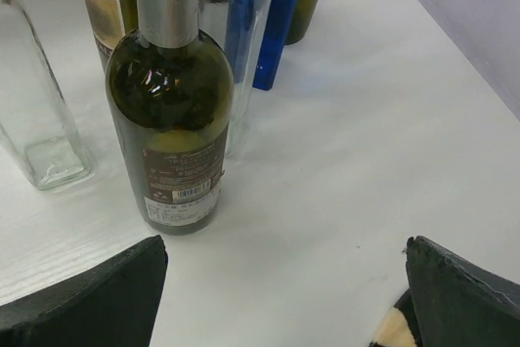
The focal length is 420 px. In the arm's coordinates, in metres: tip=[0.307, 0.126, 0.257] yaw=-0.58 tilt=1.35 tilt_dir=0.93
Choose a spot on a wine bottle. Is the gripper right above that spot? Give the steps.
Wine bottle: pixel (170, 127)
Spot straight below the gripper: (220, 337)
Gap right in the picture ≈ -0.050 m
Gap up in the picture ≈ 0.088 m
Picture right, in the arm's axes = (cos(yaw), sin(yaw)) = (cos(-0.58), sin(-0.58)) = (0.836, -0.548)
Picture up, in the arm's axes = (-sin(yaw), cos(yaw)) = (0.548, 0.836)
Move = gap right · picture right + gap up · picture up = -0.050 · (0.836, -0.548) + 0.088 · (0.548, 0.836) = (0.006, 0.101) m
Target = tip + move = (0.307, 0.126) + (0.006, 0.101) = (0.313, 0.227) m
Length of the move = √(0.006² + 0.101²) = 0.101 m
Lined up (within 0.02 m)? 0.101 ≥ 0.02, so no
